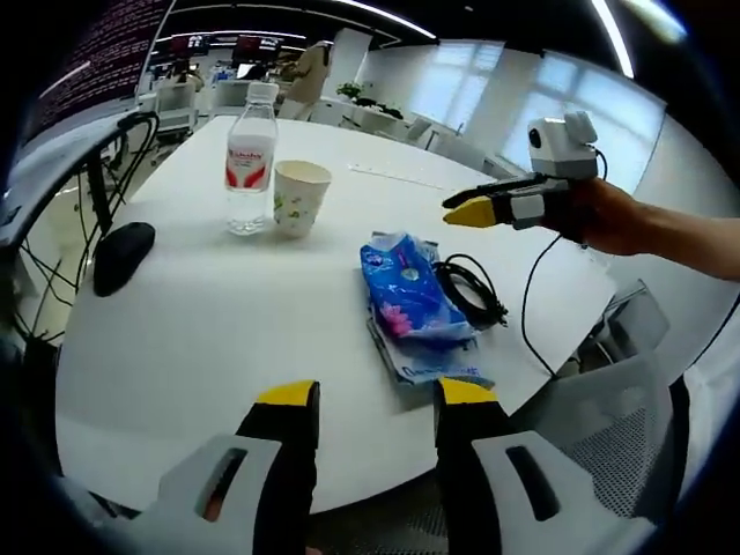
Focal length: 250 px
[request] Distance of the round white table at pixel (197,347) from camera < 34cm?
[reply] Yes
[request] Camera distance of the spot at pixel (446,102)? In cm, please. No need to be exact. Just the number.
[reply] 301
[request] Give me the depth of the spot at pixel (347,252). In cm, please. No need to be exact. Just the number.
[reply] 30
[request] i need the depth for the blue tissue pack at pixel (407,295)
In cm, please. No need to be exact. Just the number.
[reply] 23
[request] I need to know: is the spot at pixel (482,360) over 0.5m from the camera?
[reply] No
